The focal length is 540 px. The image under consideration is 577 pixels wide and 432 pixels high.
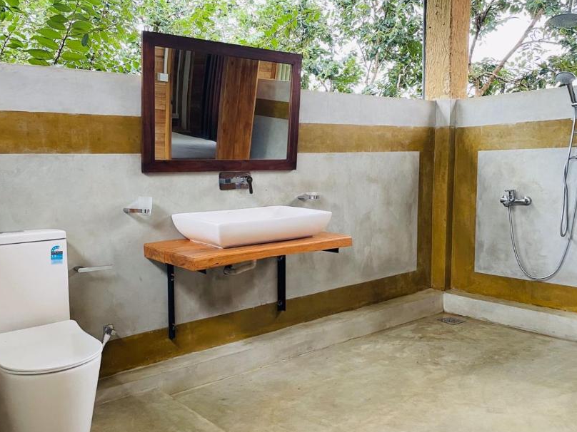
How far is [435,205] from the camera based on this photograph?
14.2 feet

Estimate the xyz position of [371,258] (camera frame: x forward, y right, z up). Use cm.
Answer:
(395, 61, -31)

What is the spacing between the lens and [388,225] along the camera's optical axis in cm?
404

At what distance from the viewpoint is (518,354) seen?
3330 mm

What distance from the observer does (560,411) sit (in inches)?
101

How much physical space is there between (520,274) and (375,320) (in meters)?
1.11

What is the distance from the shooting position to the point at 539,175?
12.3 ft

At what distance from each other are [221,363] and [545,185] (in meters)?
2.49

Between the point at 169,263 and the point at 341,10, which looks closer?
the point at 169,263

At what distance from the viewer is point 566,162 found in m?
3.60

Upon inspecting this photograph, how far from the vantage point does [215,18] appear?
4.96m

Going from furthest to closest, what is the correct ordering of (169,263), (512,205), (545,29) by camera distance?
1. (545,29)
2. (512,205)
3. (169,263)

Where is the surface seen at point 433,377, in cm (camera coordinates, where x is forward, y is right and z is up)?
(299, 81, -90)

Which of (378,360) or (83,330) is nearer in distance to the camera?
(83,330)

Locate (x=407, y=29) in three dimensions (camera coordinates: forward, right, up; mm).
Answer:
(5242, 1140, 1791)

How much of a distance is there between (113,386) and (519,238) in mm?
2909

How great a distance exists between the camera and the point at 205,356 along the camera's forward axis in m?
2.94

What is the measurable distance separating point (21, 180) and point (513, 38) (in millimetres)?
4839

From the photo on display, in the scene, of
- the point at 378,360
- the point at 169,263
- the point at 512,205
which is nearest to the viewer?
the point at 169,263

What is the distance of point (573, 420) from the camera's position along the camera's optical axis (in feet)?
8.12

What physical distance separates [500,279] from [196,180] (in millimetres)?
2455

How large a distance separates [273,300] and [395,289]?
1197mm

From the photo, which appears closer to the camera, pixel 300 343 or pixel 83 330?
pixel 83 330
